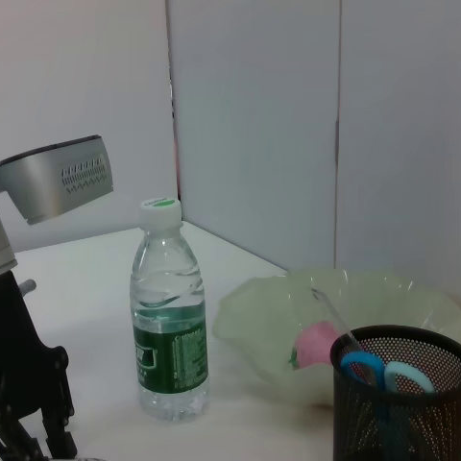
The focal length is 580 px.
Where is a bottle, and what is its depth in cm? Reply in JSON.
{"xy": [167, 293], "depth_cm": 43.9}
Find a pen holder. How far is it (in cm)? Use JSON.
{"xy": [411, 424], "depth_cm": 32.3}
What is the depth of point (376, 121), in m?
0.569
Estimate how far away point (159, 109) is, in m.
0.953
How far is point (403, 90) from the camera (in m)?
0.533
